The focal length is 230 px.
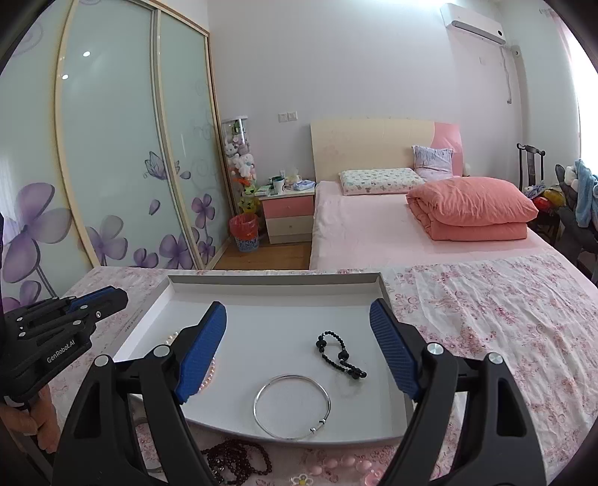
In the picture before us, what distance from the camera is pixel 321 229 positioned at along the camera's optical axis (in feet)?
4.04

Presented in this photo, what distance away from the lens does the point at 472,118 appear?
5.270ft

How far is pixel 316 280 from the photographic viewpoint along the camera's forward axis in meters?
0.30

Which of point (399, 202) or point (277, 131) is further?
point (277, 131)

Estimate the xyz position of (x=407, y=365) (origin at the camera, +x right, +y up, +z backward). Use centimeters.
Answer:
(3.9, -4.3, -6.6)

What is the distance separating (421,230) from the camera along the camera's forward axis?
3.533ft

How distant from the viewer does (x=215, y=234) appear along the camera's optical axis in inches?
76.50

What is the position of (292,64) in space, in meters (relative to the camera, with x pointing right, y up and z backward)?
(-0.057, 1.637, -1.650)

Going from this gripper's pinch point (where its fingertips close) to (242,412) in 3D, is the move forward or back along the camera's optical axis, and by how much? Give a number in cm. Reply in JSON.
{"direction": "forward", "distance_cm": 3.7}

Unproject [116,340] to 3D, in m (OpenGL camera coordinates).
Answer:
(-0.232, -0.125, -0.207)

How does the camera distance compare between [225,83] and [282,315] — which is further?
[225,83]

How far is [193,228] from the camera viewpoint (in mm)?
1617

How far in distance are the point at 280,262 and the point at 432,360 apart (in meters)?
1.76

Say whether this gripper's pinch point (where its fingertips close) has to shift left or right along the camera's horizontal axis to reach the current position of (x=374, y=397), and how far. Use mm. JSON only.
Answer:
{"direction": "right", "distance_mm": 67}

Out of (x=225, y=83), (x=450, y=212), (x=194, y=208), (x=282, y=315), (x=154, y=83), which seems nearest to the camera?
(x=282, y=315)

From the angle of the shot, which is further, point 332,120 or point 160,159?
point 332,120

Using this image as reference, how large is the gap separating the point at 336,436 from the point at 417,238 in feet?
3.47

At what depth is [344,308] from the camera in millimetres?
279

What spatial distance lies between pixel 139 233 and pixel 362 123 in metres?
1.92

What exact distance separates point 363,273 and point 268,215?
1.74m

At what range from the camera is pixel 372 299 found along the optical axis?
27.9 centimetres

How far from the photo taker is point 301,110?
1857 millimetres

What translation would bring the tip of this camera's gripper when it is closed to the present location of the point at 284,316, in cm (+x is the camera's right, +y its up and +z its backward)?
(-1.8, -5.6, -15.1)

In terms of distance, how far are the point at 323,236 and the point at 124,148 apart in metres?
1.21

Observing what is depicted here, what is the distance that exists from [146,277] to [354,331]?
1.348 ft

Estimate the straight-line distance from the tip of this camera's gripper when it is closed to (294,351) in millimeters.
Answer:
129

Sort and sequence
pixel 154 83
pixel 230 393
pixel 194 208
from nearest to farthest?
pixel 230 393 < pixel 154 83 < pixel 194 208
